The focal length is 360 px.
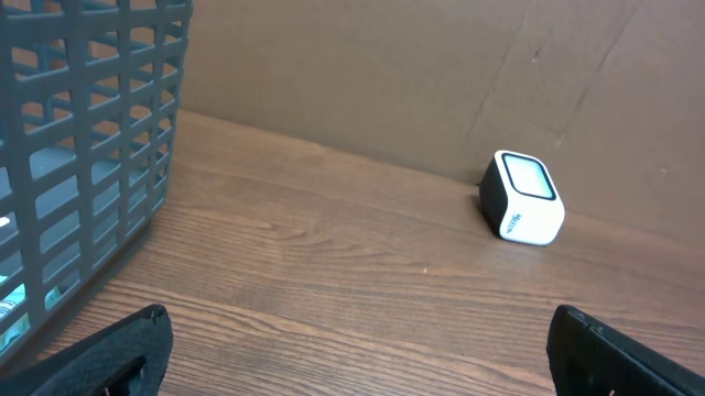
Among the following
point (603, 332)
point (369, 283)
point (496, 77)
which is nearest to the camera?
point (603, 332)

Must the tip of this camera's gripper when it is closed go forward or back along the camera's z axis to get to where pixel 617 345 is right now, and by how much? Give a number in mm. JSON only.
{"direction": "back", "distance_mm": 25}

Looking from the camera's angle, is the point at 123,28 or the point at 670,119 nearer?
the point at 123,28

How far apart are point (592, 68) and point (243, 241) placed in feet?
1.849

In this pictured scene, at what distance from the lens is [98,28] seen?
16.9 centimetres

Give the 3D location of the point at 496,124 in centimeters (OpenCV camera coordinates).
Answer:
(23.8, -12.4, 59.6)

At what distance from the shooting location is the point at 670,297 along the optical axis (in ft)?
1.591

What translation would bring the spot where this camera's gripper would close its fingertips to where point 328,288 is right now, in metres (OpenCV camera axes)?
(-0.023, 0.051, 0.245)

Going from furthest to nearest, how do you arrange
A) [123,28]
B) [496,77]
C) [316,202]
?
[496,77] > [316,202] > [123,28]

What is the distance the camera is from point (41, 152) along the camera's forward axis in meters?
0.169

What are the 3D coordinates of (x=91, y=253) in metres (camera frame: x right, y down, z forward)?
(-0.172, 0.036, 0.232)

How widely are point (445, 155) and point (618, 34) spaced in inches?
11.84

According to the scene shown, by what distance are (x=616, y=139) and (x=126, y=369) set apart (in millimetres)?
721

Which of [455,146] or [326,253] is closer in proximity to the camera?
[326,253]

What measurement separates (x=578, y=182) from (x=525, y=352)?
16.52 inches

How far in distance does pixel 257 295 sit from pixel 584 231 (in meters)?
0.550

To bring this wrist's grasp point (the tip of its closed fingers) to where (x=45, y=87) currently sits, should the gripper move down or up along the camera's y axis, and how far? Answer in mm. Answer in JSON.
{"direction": "up", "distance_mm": 81}

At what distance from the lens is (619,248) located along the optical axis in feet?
1.890

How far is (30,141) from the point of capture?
0.152 meters

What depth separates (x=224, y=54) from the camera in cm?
58.2

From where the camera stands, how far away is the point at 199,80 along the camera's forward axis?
0.605 meters

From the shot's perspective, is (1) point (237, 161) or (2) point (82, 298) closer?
(2) point (82, 298)

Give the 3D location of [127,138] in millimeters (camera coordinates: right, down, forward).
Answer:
(-144, -39, 225)

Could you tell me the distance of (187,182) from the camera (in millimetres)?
430

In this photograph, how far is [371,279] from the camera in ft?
1.200

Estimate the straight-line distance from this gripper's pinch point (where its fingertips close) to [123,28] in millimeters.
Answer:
196

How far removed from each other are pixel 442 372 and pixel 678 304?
403 millimetres
